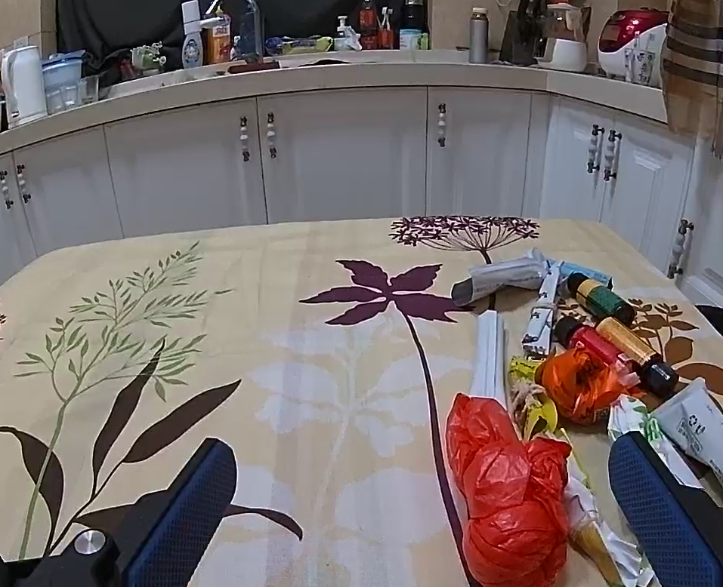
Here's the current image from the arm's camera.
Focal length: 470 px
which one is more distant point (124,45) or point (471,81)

point (124,45)

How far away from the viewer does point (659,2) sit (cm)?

111.2 cm

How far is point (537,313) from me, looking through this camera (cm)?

32.6 cm

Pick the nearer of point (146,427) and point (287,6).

point (146,427)

